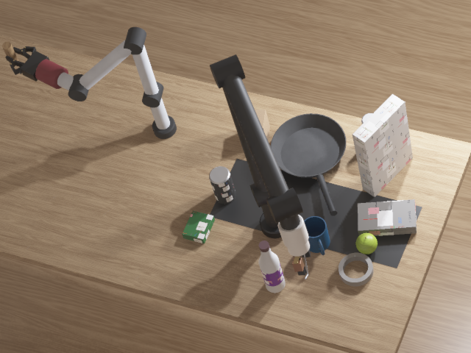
- what depth is the box at pixel (198, 226) at
A: 522 centimeters B: 814 centimeters C: 335 centimeters D: 1269 centimeters
- A
- what depth is the mug at pixel (317, 234) at
A: 516 centimeters B: 353 centimeters
- A
- what depth is the can at pixel (222, 184) at
A: 519 centimeters B: 67 centimeters C: 133 centimeters D: 262 centimeters
- A
- what depth is the bottle at pixel (271, 268) at
A: 273 centimeters B: 83 centimeters C: 150 centimeters D: 496 centimeters
- D
- what depth is point (303, 320) at
A: 501 centimeters B: 1091 centimeters
- A
- what depth is point (140, 233) at
A: 1026 centimeters B: 528 centimeters
- B
- Can you measure the box at pixel (198, 226) to the mug at pixel (317, 234)?
A: 24 centimeters B: 37 centimeters
- B
